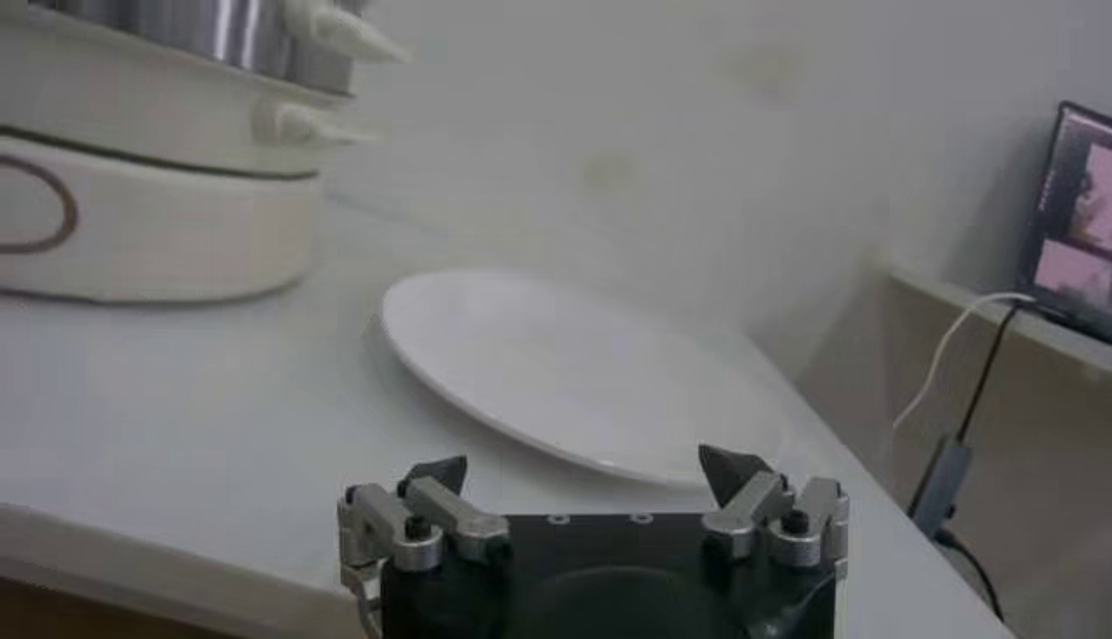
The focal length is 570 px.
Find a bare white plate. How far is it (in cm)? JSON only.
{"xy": [562, 367], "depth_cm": 46.6}
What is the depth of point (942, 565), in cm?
36.6
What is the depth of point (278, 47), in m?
0.333
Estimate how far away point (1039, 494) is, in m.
0.834
